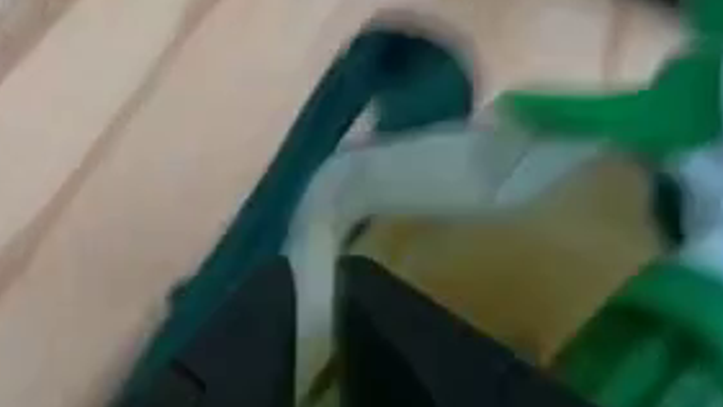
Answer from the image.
distance camera to the point at column 73, row 166 (mm) ... 284
3D distance between the point at column 73, row 166 and the point at column 150, row 176 (mm) ... 28
the point at column 99, row 179 camera depth (mm) ... 285
the point at column 497, row 16 depth estimate (mm) ... 449
3D dist the point at column 24, row 45 to the point at column 503, row 160 (mm) ... 217
the point at column 199, row 253 / the point at column 99, row 179 distance (mm) ... 44
farther from viewpoint the point at column 199, row 253 vs the point at column 503, row 160 ... point at column 199, row 253
